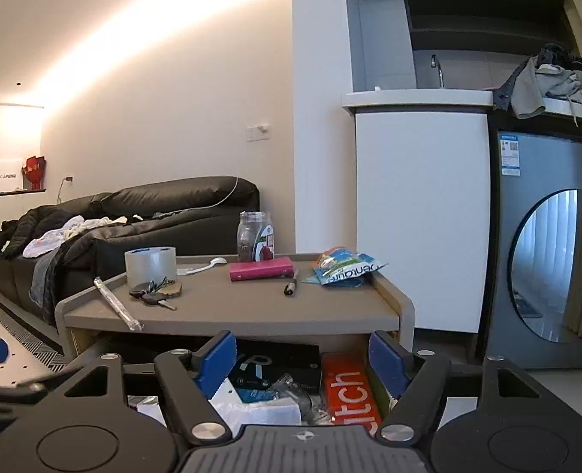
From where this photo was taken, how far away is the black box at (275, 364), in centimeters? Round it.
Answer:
34
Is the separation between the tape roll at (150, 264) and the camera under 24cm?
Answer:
no
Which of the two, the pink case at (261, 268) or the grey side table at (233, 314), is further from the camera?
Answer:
pink case
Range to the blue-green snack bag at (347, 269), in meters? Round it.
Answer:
0.46
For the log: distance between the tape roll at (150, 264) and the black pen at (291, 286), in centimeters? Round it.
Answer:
23
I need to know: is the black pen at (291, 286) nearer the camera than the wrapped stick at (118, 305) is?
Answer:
no
